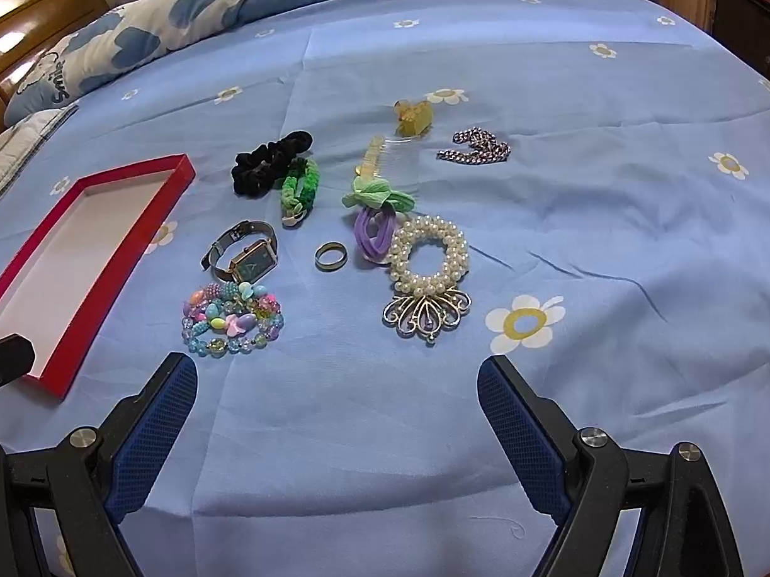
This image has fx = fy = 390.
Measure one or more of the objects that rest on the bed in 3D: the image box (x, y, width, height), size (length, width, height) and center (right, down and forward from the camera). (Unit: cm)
1. purple hair tie: [354, 205, 42, 59], [4.5, 2.4, 1.6], [-0.7, -4.0, 26.9] cm

